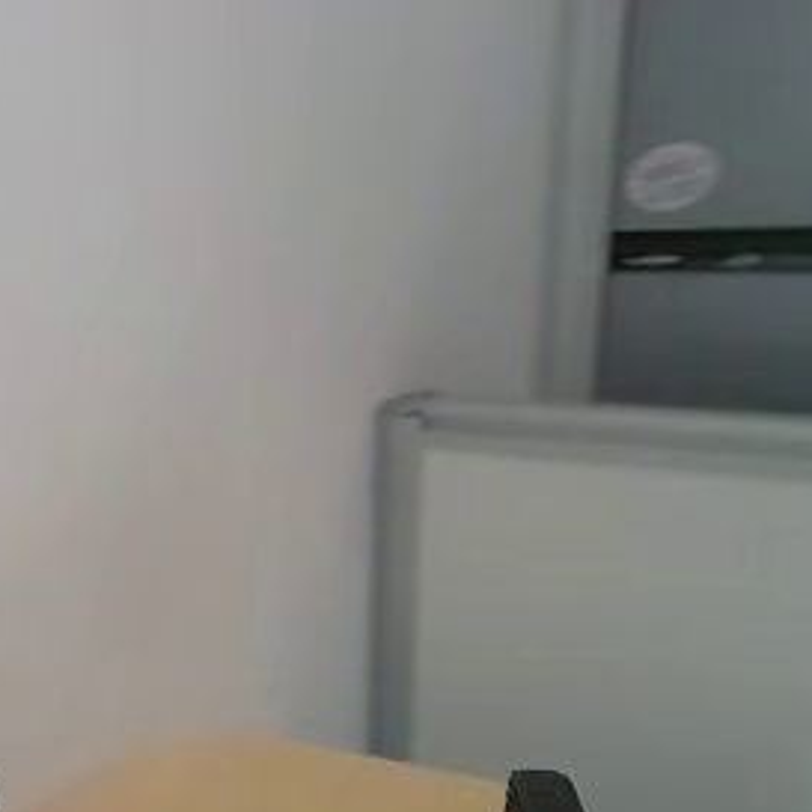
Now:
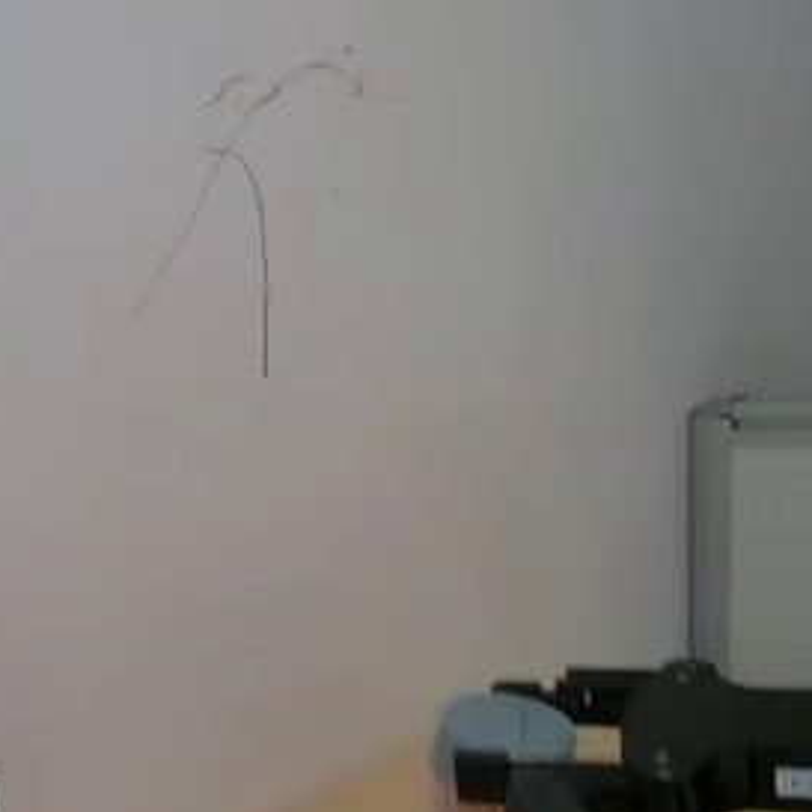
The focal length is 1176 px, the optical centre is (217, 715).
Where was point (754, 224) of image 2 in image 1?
[447, 208]
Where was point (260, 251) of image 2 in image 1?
out of view
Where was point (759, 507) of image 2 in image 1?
[452, 511]
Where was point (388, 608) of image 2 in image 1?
[54, 628]
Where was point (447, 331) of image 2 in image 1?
[126, 296]
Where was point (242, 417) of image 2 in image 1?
out of view
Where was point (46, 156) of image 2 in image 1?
out of view
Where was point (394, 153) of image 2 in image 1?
[61, 64]
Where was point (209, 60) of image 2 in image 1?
out of view
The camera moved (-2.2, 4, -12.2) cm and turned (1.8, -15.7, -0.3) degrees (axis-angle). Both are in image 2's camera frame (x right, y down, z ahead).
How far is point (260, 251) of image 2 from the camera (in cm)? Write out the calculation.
Same point in image 1: out of view, so can't triangulate
Depth ≈ 58.2 cm
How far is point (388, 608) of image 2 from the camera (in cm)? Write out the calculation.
Same point in image 1: (54, 628)
Lens distortion: small
Corrected for the turn = (54, 628) rotated by (-1.8, 15.7, 0.3) degrees = (379, 665)
Shift in y = 665 − 608 = 57 px
Pixels from centre = 665 − 715 = -50 px
Depth = (focal length × move down − pixels from centre × move ahead) / shift = (1176 × 4 − (-50) × (-12.2)) / 57 = (4704 − 610) / 57 = 4094 / 57 = 71.8 cm
